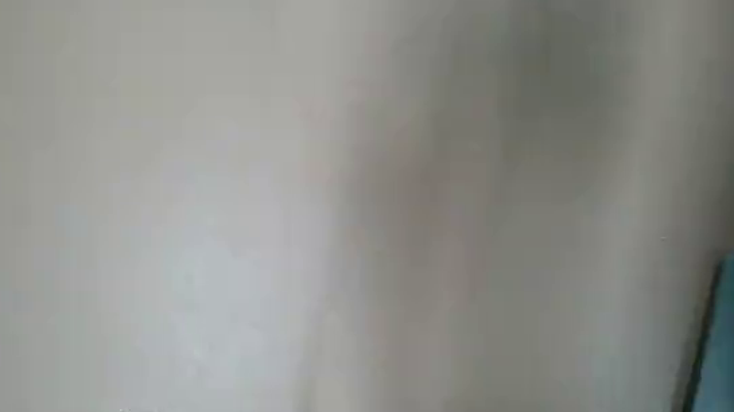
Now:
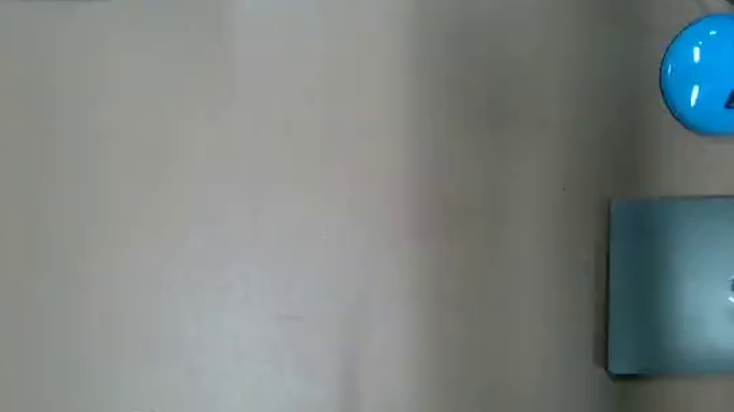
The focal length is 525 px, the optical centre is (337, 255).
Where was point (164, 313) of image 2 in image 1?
[163, 327]
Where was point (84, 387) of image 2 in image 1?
[54, 405]
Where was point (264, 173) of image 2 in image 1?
[309, 167]
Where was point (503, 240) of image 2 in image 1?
[589, 286]
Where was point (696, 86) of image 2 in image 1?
out of view
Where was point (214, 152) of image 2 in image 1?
[247, 133]
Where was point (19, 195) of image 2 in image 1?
out of view
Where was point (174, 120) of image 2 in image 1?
[199, 83]
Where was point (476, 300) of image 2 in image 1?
[545, 354]
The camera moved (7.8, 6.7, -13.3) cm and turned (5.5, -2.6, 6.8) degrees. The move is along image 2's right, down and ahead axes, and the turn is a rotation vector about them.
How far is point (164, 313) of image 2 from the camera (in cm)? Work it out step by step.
In image 1: (163, 327)
Lens distortion: small
Without the rotation = (163, 327) rotated by (-5.5, 2.6, -6.8) degrees = (199, 397)
Shift in y = 397 - 313 = 84 px
Pixels from centre = 397 - 255 = 142 px
Depth = (focal length × move down - pixels from centre × move ahead) / shift = (525 × 6.7 - 142 × (-13.3)) / 84 = (3517.5 - (-1888.6)) / 84 = 5406.1 / 84 = 64.4 cm
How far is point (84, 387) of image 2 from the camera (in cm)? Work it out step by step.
In image 1: (54, 405)
Lens distortion: small
Without the rotation = (54, 405) rotated by (-5.5, 2.6, -6.8) degrees = (97, 489)
Shift in y = 489 - 387 = 102 px
Pixels from centre = 489 - 255 = 234 px
Depth = (focal length × move down - pixels from centre × move ahead) / shift = (525 × 6.7 - 234 × (-13.3)) / 102 = (3517.5 - (-3112.2)) / 102 = 6629.7 / 102 = 65.0 cm
